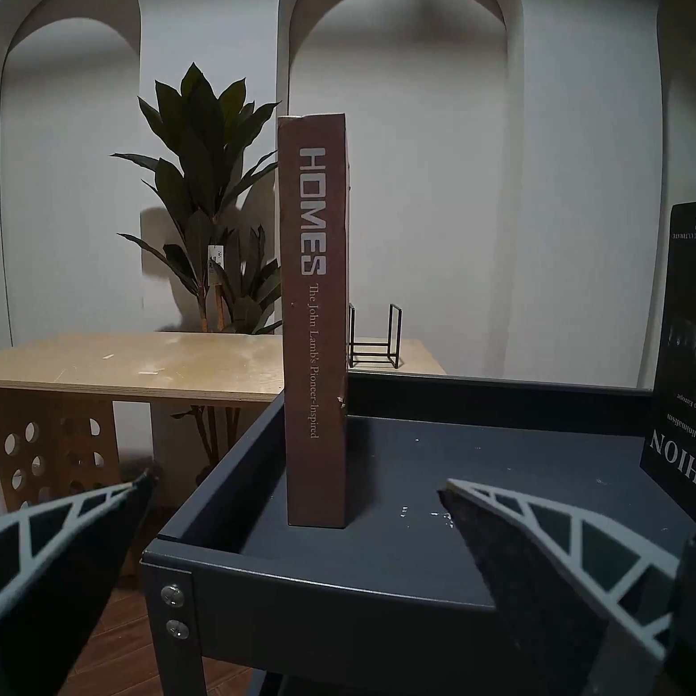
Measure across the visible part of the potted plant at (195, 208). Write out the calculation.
Physical size: about 73.2 cm
Edges: (193, 64), (198, 313)
Size in the image = sqrt((198 - 193)^2 + (313 - 64)^2) = 249 px
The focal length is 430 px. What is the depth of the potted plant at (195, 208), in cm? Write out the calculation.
Distance from the camera = focal length * physical size / size in the image = 430 * 73.2 / 249 = 126.4 cm
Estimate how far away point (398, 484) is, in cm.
36.9
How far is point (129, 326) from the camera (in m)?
1.779
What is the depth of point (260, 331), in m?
1.506
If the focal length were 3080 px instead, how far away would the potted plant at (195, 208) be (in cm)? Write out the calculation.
Distance from the camera = focal length * physical size / size in the image = 3080 * 73.2 / 249 = 905.4 cm
